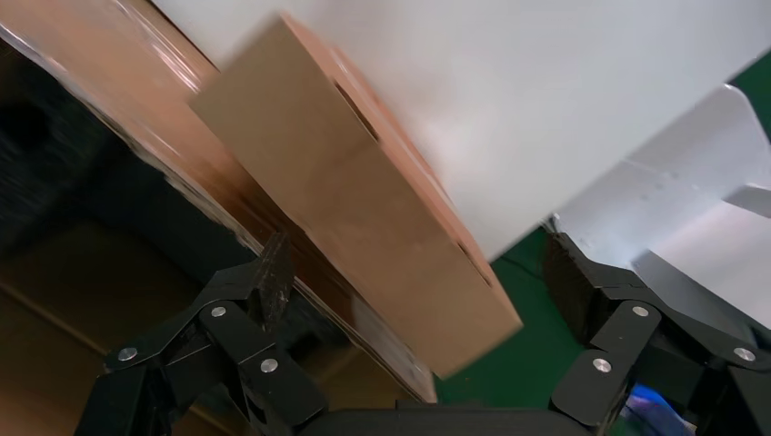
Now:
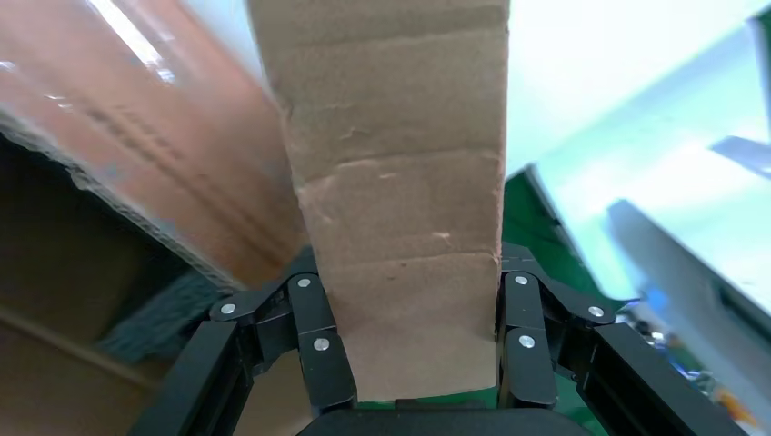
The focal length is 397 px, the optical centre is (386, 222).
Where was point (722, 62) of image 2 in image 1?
[715, 120]
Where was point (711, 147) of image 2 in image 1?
[725, 199]
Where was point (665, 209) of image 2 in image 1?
[692, 258]
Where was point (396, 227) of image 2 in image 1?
[430, 260]
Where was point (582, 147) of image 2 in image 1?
[598, 206]
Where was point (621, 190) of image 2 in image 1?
[645, 243]
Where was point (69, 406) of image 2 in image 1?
out of view
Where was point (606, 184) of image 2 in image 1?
[629, 239]
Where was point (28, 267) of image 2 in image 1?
[136, 335]
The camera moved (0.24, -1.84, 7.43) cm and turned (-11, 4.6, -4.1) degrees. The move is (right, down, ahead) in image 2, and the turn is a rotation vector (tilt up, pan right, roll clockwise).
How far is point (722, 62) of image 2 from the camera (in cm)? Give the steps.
Same point in image 1: (715, 120)
Lens distortion: small
With the camera's turn undone = (715, 120) rotated by (11, -4.6, 4.1) degrees = (692, 67)
Disparity in x = 692 − 722 = -30 px
Pixels from centre = 692 − 386 = 306 px
Depth = (focal length × move right − pixels from centre × move ahead) ÷ disparity = (397 × 0.24 − 306 × 7.43) ÷ (-30) = (95.28 − 2273.58) ÷ (-30) = -2178.3 ÷ (-30) = 72.6 cm
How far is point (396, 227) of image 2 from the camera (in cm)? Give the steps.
Same point in image 1: (430, 260)
Lens distortion: small
With the camera's turn undone = (430, 260) rotated by (11, -4.6, 4.1) degrees = (398, 185)
Disparity in y = 185 − 227 = -42 px
Pixels from centre = 185 − 222 = -37 px
Depth = (focal length × move down − pixels from centre × move ahead) ÷ disparity = (397 × (-1.84) − (-37) × 7.43) ÷ (-42) = (-730.48 − (-274.91)) ÷ (-42) = -455.57 ÷ (-42) = 10.8 cm
